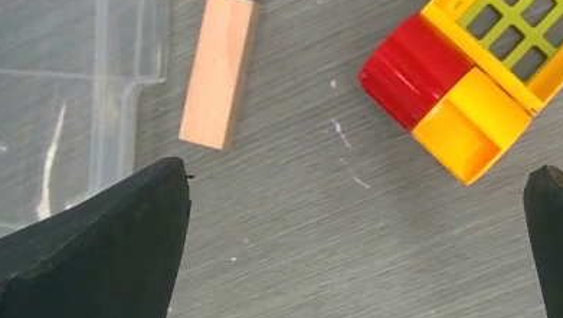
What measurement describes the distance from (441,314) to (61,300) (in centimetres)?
24.0

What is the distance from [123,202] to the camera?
0.391 ft

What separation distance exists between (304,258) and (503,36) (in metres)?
0.15

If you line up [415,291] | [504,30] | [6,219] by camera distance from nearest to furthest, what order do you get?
1. [504,30]
2. [415,291]
3. [6,219]

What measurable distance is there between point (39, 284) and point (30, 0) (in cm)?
30.1

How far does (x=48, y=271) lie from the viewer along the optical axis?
0.298 ft

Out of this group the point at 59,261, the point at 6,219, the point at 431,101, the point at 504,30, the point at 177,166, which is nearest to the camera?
the point at 59,261

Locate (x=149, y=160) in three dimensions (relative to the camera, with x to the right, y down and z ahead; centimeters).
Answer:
(-6.8, 0.0, 34.0)

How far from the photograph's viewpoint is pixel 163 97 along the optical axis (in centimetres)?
33.5

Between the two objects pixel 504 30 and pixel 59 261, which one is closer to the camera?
pixel 59 261

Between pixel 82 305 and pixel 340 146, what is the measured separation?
0.22 metres

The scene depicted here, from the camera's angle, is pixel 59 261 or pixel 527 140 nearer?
pixel 59 261

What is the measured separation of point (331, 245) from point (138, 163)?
11.1 cm

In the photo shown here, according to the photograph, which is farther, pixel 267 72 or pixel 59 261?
pixel 267 72

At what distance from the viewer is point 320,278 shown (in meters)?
0.32

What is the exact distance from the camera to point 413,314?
1.001 ft

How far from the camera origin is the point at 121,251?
4.57 inches

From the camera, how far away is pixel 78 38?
34.6 cm

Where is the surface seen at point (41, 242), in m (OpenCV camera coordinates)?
(-0.036, 0.012, 0.101)

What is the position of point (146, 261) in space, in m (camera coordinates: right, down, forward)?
(-0.026, 0.020, 0.128)

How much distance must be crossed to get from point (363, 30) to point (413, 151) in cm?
6.4

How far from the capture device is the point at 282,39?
314 mm

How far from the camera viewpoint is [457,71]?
0.769 ft
